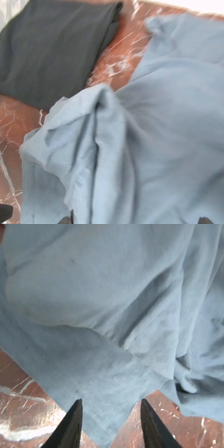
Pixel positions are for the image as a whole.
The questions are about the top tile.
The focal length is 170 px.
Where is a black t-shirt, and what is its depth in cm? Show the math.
Pixel: (49, 49)
Endpoints: (18, 100), (77, 0)
Apparent size = √((77 − 18)² + (100 − 0)²) = 116 px
Actual size ≈ 25.0 cm
Depth = focal length × actual size / apparent size = 170 × 25.0 / 116 = 36.6 cm
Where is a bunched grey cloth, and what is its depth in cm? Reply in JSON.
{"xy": [185, 132], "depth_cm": 25.2}
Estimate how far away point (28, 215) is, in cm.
25.8
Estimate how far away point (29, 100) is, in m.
0.322
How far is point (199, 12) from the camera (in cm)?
32.7
